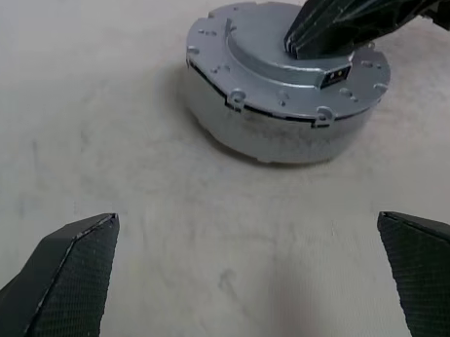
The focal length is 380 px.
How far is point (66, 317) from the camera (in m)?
0.07
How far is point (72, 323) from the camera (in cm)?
7.0
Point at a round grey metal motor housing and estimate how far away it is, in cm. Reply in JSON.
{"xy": [280, 108], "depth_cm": 14.8}
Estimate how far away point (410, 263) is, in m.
0.09
